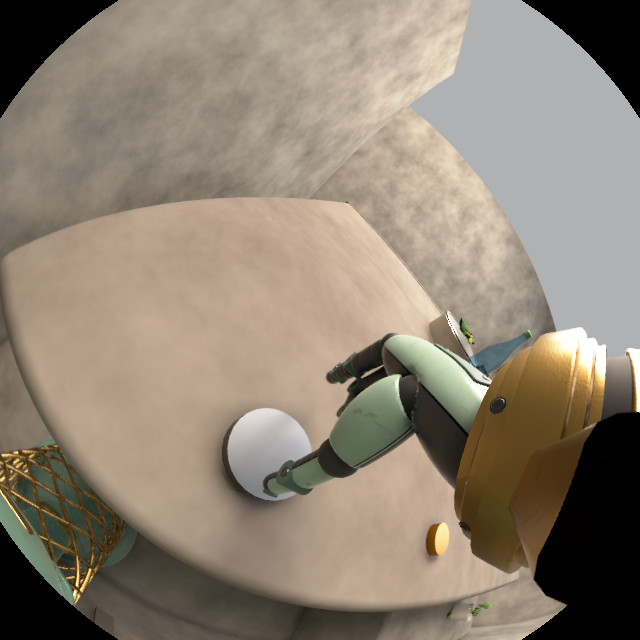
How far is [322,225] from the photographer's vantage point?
19.29 inches

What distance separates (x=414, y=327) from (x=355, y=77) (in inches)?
49.63

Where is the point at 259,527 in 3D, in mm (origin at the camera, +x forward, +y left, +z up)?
(103, 40, -138)

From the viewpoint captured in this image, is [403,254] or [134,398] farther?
[403,254]

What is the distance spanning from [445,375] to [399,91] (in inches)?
76.79

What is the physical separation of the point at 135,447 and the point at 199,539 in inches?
2.64

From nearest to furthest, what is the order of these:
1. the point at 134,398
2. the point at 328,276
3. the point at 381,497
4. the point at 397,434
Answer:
the point at 397,434
the point at 134,398
the point at 381,497
the point at 328,276

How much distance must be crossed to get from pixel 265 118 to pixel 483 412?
3.671 feet

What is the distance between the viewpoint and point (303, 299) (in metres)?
0.281

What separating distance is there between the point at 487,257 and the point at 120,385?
3162 millimetres

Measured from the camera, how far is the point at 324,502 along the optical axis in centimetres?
14.5

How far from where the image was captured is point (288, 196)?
1.601m

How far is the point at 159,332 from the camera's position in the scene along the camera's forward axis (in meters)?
0.136

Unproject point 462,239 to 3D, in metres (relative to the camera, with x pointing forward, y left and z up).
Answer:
(2.264, -1.723, 0.973)

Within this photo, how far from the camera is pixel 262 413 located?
0.488ft

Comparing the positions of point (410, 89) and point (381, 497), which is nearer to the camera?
point (381, 497)

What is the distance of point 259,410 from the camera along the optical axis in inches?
5.85

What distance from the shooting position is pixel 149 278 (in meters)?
0.148

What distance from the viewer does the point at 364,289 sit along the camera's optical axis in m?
0.440

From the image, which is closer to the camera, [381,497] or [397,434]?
[397,434]

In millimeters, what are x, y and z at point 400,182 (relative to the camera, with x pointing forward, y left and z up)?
(2242, -953, 1627)

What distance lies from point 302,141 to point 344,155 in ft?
2.343

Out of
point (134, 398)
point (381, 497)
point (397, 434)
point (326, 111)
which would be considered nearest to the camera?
point (397, 434)
